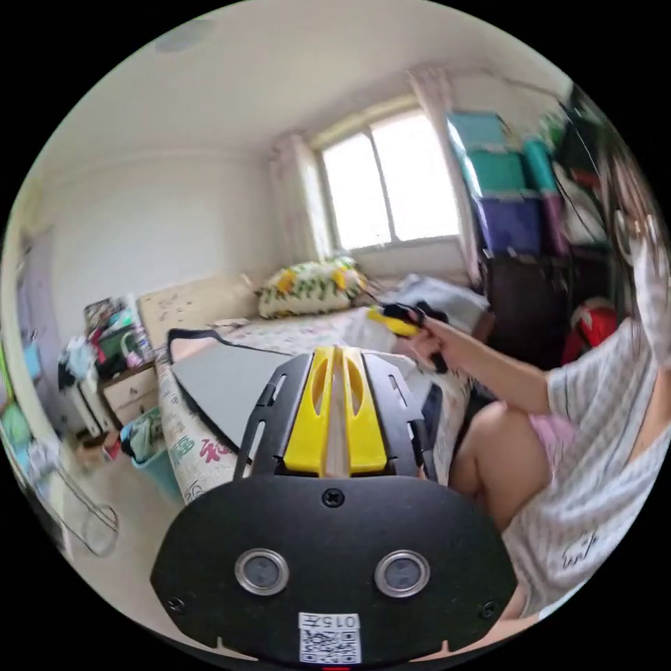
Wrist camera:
Operator: What is the distance between the camera and the spot at pixel (475, 245)?
Robot: 1.20 m
Operator: What is the distance between the camera and the spot at pixel (216, 363)?
Robot: 1.03 m
Operator: What is the distance between the camera and the spot at pixel (410, 231)?
Robot: 1.92 m
Operator: What is the distance between the camera and the spot at pixel (510, 276)?
Robot: 0.87 m
Operator: What is the distance between the camera and the spot at pixel (371, 237)?
Robot: 2.19 m
Operator: What is the distance between the camera and the spot at pixel (461, 196)?
Robot: 1.18 m
